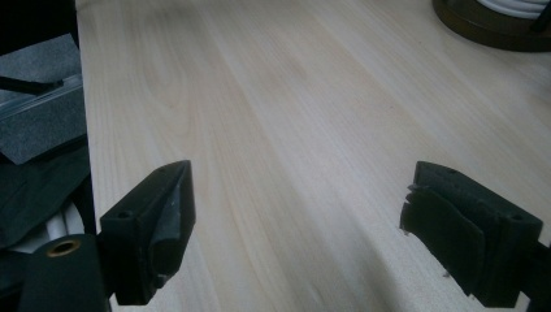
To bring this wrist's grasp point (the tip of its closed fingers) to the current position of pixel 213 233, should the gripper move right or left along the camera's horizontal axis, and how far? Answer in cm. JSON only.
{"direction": "left", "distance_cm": 4.0}

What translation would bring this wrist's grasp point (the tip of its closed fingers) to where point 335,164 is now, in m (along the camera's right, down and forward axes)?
(0.025, -0.004, 0.043)

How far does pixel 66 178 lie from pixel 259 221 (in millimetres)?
263

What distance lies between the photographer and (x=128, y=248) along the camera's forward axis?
6.4cm

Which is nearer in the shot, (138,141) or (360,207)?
(360,207)

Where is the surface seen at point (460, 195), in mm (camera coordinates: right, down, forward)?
(49, 10, 73)

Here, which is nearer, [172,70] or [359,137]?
[359,137]

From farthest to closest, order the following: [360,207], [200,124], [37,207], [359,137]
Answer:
[37,207], [200,124], [359,137], [360,207]

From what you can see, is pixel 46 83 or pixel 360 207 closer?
pixel 360 207

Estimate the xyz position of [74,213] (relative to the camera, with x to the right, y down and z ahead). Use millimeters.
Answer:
(-201, 57, 281)

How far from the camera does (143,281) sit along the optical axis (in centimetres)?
6.7

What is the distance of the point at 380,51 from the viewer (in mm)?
196

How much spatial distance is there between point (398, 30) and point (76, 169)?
34.3cm

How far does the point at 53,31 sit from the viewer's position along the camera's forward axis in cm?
120.0

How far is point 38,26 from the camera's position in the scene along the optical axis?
3.797 feet

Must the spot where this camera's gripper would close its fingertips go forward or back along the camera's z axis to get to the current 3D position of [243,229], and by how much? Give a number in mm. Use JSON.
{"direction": "forward", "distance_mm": 31}

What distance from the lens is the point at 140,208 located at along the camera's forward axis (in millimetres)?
67

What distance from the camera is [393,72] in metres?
0.185

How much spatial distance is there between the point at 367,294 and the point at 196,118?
140 millimetres

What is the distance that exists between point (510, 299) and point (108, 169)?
0.632 feet

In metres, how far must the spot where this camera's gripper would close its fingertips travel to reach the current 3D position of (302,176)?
0.043

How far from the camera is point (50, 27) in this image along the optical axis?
118.3 cm

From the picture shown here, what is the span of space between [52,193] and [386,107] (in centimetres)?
32.5

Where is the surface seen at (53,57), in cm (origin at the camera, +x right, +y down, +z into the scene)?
(-101.5, -45.7, 128.9)

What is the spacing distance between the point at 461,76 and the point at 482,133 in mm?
44

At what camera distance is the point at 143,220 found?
0.065 meters

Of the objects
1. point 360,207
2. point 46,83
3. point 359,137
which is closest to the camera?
point 360,207
